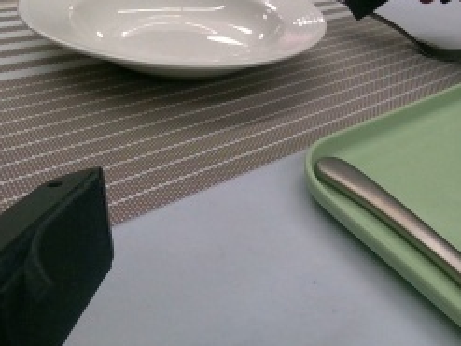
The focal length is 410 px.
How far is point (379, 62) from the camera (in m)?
0.339
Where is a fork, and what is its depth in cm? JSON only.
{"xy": [450, 55], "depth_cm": 36.7}
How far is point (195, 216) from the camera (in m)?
0.183
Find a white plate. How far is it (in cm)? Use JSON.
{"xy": [181, 21], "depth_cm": 34.0}
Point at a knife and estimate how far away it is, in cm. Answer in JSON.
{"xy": [422, 236], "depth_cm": 17.4}
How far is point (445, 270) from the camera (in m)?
0.165
